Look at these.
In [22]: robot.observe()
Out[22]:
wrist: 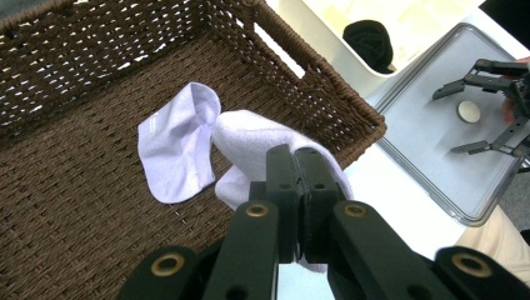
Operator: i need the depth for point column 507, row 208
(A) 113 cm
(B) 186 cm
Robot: A
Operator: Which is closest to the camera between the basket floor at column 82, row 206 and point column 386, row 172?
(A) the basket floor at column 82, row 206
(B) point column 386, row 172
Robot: A
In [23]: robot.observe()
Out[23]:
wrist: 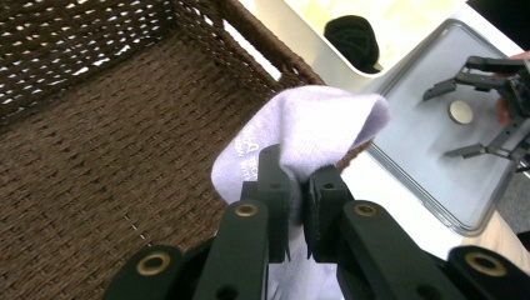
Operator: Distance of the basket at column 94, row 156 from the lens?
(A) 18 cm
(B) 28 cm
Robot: B
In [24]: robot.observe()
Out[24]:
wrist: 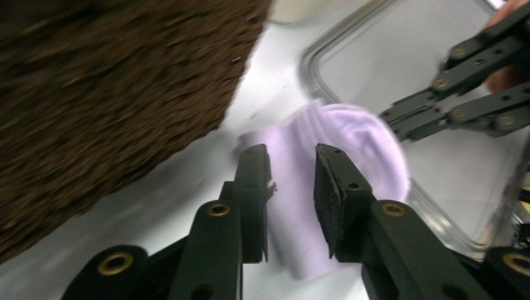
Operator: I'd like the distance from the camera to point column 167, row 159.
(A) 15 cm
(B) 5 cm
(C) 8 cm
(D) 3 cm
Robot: A
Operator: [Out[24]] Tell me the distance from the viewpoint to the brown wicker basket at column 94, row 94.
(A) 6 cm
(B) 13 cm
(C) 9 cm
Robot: A
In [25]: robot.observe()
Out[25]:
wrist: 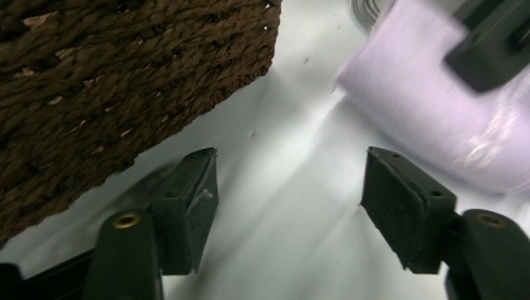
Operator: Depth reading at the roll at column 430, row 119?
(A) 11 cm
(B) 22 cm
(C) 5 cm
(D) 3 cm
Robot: A
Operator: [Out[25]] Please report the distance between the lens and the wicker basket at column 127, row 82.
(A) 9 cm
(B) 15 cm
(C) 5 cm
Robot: A
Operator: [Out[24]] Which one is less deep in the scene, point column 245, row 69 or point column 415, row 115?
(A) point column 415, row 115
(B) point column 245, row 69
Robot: B
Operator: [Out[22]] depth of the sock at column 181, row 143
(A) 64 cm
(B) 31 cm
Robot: B
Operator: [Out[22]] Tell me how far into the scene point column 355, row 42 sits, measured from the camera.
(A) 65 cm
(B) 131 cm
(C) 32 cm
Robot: C
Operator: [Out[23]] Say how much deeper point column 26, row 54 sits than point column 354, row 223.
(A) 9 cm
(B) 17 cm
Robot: B
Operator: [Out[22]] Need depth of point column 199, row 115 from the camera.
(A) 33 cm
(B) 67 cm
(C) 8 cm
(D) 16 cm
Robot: A
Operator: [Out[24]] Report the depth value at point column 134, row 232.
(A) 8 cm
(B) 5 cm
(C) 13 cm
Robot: C
